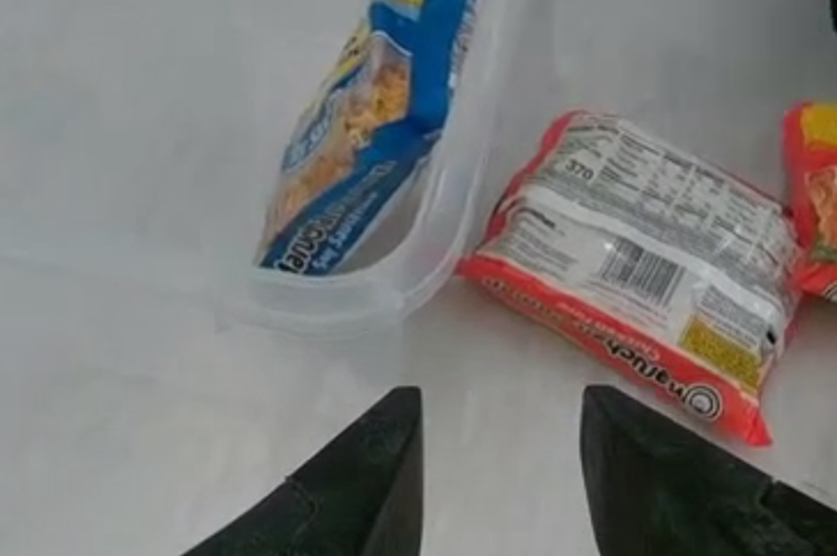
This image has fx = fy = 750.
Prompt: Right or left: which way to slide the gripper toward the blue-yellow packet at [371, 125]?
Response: left

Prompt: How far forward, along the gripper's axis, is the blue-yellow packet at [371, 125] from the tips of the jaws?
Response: around 5.5 in

